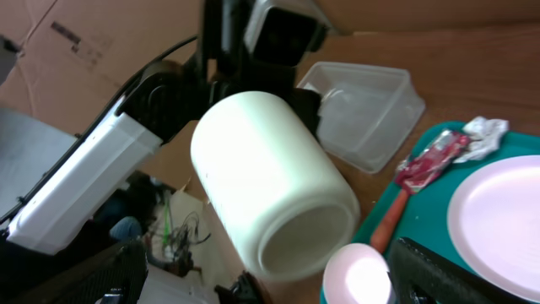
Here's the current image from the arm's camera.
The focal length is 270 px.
Looking at this photo, what's the depth of the red wrapper in inches? Roughly is fine. Number only.
19
What is the real-world size of the red wrapper at its longest in inches? Roughly is fine. Number only.
5
between the teal tray and the plate @ column 494, row 208 which is further from camera
teal tray
